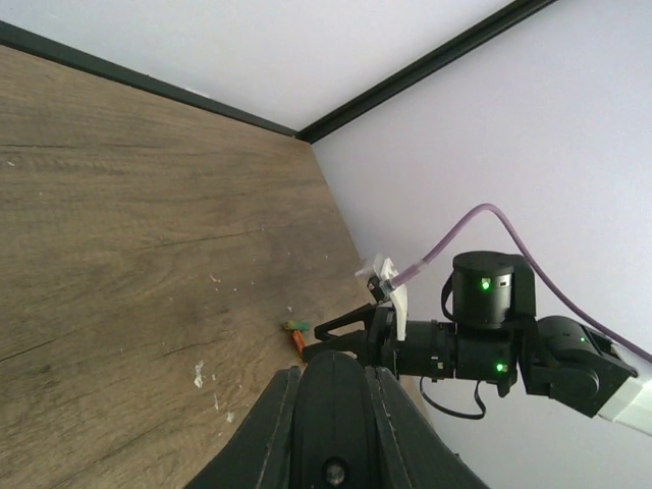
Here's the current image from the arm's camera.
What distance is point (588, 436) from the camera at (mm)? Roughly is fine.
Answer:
The camera is separated from point (588, 436) by 719 millimetres.
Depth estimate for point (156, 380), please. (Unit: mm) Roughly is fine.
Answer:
As far as I can tell, point (156, 380) is 291 millimetres from the camera.
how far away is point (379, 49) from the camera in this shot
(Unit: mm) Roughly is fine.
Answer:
The distance between the camera and point (379, 49) comes out to 643 millimetres.
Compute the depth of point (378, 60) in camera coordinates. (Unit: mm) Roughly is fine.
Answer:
Seen from the camera, point (378, 60) lies at a depth of 681 millimetres.
